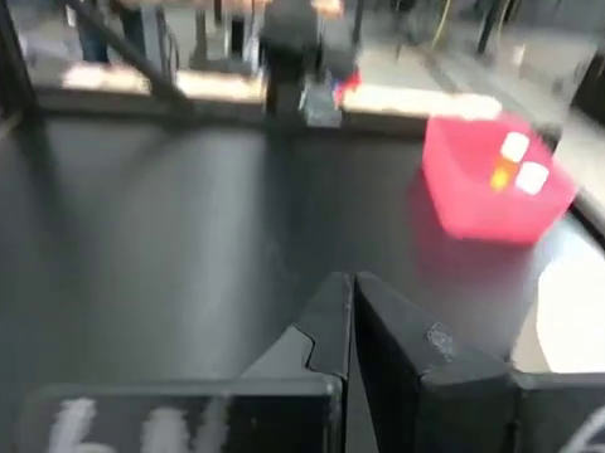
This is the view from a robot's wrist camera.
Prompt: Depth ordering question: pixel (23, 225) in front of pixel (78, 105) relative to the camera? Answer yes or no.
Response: Yes.

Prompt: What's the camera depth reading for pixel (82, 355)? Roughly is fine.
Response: 293 mm.

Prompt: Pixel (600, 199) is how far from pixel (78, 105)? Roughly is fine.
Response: 2476 mm.

